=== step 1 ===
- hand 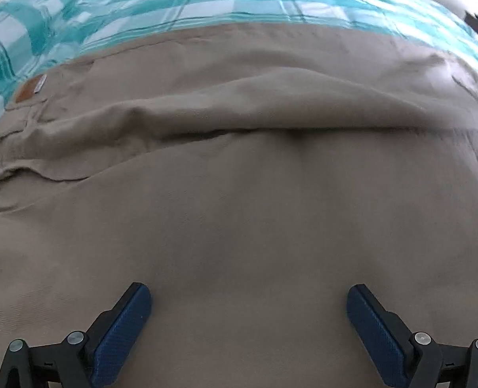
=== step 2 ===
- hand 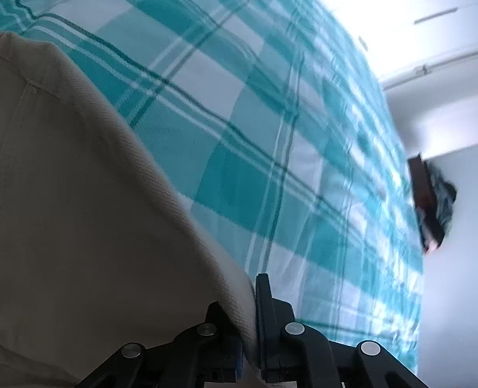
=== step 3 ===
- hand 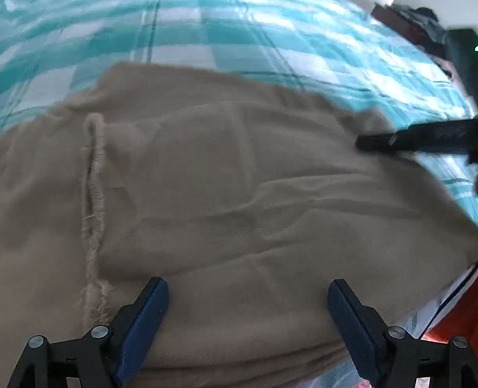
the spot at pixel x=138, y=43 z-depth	27 cm
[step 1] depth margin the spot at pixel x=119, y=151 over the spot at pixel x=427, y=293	6 cm
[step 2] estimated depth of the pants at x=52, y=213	12 cm
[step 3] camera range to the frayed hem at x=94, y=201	12 cm
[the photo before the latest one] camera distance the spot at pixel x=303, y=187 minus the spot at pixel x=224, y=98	6 cm
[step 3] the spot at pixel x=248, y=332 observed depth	9 cm
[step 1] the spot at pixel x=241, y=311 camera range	9 cm
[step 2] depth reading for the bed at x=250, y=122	28 cm
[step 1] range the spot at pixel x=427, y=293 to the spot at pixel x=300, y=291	7 cm
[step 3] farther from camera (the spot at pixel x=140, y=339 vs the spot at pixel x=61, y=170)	the spot at pixel x=61, y=170
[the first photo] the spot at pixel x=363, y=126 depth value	15 cm
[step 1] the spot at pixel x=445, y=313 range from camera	8 cm
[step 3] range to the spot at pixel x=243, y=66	27 cm
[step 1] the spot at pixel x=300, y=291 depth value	10 cm
